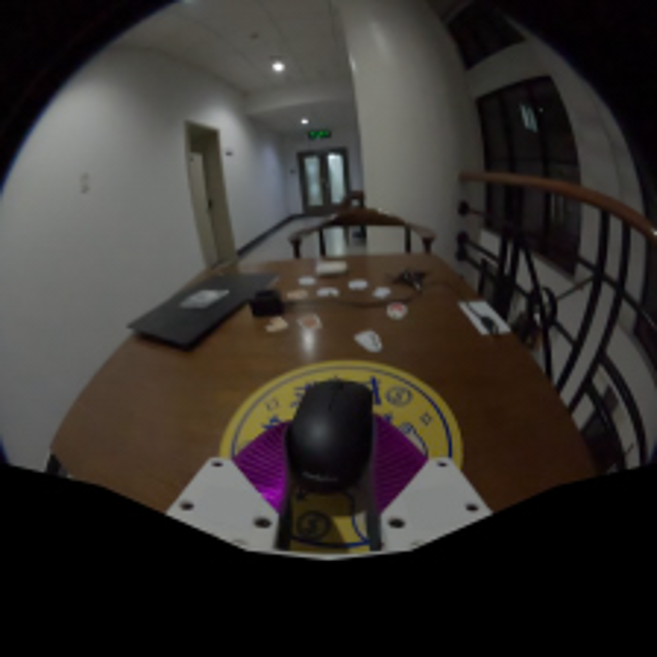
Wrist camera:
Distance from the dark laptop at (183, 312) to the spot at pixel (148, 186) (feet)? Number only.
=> 7.2
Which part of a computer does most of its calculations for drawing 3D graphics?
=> The graphics processor (GPU)
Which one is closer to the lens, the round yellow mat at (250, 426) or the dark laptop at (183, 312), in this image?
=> round yellow mat
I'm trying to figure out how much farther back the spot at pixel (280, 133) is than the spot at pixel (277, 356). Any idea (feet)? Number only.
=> 15.7
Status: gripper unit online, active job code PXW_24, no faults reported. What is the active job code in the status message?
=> The active job code is PXW_24.
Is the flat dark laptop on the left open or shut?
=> It's shut
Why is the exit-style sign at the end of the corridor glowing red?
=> The sign down the corridor is actually glowing green, not red.
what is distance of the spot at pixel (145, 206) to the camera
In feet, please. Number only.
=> 5.4
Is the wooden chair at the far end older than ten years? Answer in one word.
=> Unknown
